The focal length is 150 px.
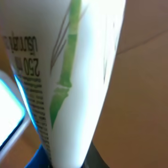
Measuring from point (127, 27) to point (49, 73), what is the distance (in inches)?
7.76

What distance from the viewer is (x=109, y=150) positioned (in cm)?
32.6

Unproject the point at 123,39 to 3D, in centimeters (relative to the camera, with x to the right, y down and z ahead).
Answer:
(5.7, -6.5, 22.9)

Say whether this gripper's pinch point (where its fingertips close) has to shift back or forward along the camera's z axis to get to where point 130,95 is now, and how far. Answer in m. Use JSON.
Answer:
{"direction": "forward", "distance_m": 0.175}

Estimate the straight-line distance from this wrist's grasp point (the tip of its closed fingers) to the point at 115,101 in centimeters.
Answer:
19.2

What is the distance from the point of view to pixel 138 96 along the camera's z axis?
10.66 inches

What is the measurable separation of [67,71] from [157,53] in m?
0.220

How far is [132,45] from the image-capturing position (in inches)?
9.14

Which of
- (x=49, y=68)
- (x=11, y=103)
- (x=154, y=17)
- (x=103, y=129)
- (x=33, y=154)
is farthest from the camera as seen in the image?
(x=103, y=129)

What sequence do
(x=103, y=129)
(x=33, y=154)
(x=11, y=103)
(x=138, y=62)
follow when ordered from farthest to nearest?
(x=103, y=129)
(x=33, y=154)
(x=138, y=62)
(x=11, y=103)

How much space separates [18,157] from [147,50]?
10.48 inches

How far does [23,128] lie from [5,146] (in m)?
0.028

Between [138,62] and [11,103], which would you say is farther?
[138,62]

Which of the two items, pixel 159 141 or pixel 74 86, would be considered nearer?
pixel 74 86

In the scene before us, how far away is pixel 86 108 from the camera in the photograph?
0.063 metres

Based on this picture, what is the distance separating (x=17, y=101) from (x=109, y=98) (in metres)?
0.158

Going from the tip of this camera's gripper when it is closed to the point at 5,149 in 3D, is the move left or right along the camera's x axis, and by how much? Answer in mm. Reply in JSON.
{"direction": "left", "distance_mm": 70}

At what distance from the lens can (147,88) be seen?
0.265 metres

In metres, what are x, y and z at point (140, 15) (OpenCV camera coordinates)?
(0.076, -0.094, 0.215)

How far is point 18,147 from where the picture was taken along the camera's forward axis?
0.247 metres

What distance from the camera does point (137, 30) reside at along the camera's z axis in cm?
22.3

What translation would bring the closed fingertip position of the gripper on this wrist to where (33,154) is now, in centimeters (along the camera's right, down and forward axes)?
(-8.4, 9.7, 17.9)

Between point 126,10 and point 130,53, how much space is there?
6.2 cm

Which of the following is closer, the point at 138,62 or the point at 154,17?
the point at 154,17

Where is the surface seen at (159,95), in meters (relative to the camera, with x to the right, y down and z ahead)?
(0.126, 0.020, 0.271)

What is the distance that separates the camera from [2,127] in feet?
0.490

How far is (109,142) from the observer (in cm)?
31.7
